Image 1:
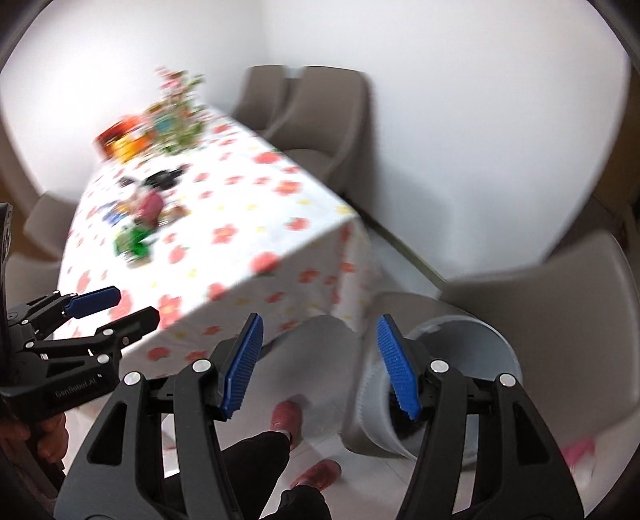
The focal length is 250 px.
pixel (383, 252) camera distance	132 cm
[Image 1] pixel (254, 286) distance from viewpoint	40 cm
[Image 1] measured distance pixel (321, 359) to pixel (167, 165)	98 cm
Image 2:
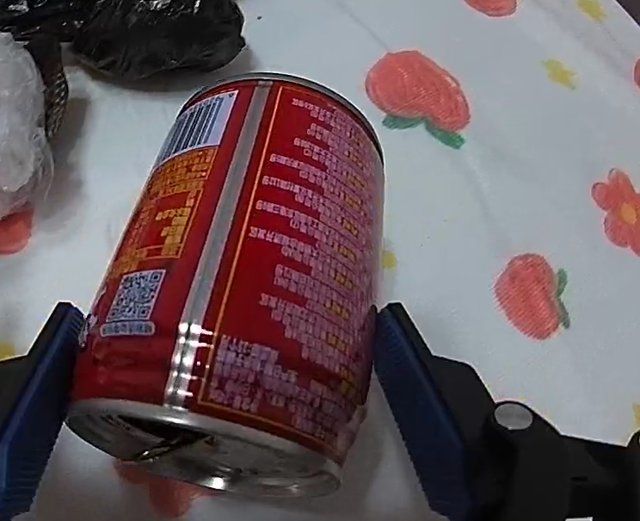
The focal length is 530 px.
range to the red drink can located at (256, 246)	10 cm
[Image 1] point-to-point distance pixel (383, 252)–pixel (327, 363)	66 cm
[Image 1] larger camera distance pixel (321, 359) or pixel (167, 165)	pixel (321, 359)
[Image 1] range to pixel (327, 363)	100 cm
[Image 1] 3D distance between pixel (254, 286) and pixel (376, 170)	93 cm
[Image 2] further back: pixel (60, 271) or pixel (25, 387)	pixel (60, 271)
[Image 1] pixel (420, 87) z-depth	64 cm
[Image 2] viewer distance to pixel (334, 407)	10 cm
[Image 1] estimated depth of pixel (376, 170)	111 cm
